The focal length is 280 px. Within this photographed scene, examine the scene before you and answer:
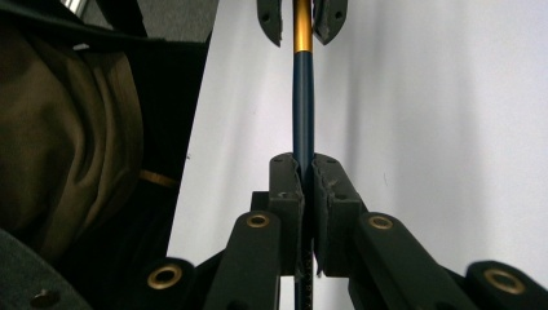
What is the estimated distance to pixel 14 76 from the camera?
0.25 metres

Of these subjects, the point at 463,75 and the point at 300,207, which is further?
the point at 463,75

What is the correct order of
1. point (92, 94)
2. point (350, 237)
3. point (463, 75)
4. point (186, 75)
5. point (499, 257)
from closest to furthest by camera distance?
point (350, 237)
point (499, 257)
point (463, 75)
point (92, 94)
point (186, 75)

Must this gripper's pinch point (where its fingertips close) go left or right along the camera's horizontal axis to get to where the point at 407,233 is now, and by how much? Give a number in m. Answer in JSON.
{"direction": "right", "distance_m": 0.023}

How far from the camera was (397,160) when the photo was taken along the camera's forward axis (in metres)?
0.20

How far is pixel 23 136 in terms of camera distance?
9.44 inches

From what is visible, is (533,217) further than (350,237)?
Yes

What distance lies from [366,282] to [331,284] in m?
0.12

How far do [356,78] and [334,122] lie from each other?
0.04 m

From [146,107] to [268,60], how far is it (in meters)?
0.19

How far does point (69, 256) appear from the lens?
0.26 metres

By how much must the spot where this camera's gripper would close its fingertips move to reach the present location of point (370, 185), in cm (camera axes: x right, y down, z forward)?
(5.7, 1.4, 7.8)

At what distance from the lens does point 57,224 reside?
0.25m

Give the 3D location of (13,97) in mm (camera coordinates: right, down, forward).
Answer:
(-226, -50, 242)

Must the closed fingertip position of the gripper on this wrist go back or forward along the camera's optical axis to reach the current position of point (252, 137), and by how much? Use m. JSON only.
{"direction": "forward", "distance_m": 0.093}

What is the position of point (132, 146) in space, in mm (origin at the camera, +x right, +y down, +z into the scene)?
(-157, -9, 312)

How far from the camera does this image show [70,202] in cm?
25.9

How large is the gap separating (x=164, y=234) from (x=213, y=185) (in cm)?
14.5

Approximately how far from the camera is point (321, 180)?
9.0cm

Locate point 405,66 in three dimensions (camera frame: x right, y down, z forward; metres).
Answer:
(0.102, -0.069, 0.217)

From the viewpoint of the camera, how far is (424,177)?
19.0 centimetres

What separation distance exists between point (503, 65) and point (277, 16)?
0.673ft

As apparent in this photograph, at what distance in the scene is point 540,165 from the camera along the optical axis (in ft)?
0.62

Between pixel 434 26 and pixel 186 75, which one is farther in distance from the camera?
pixel 186 75

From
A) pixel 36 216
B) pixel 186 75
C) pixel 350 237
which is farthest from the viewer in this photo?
pixel 186 75

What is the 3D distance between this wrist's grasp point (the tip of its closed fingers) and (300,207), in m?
0.04

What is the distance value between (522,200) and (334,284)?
0.445ft
